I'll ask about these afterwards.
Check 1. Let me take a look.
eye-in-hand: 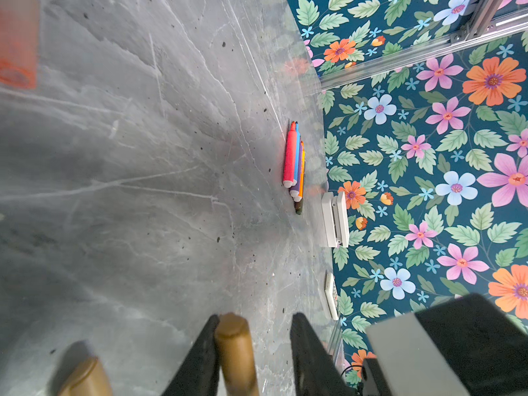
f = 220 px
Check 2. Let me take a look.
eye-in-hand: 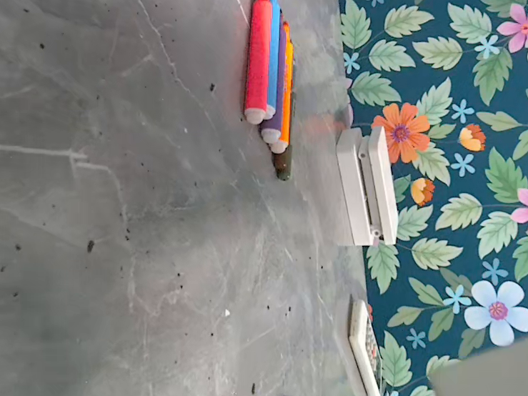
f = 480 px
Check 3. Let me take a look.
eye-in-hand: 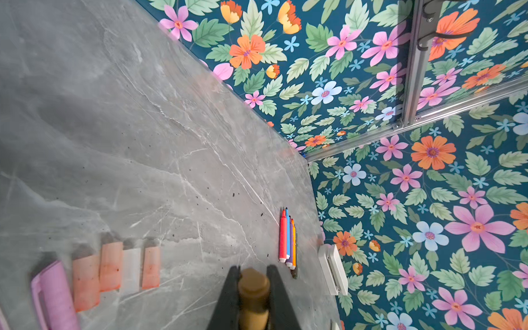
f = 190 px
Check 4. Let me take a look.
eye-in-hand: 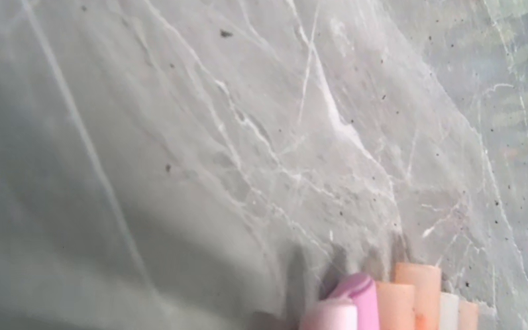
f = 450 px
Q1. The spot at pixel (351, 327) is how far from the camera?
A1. 4.6 in.

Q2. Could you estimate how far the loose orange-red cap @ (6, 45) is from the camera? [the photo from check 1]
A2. 3.0 in.

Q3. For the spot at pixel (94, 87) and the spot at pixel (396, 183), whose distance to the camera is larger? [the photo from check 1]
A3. The spot at pixel (396, 183).

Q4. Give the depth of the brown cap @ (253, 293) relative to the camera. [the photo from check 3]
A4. 2.8 in.

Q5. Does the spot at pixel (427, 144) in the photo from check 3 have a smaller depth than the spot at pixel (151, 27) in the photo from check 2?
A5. No.

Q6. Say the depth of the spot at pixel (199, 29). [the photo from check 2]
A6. 11.3 in.

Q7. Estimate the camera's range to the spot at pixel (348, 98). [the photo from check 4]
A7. 5.7 in.

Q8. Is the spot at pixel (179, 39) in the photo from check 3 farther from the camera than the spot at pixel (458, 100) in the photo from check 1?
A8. No.

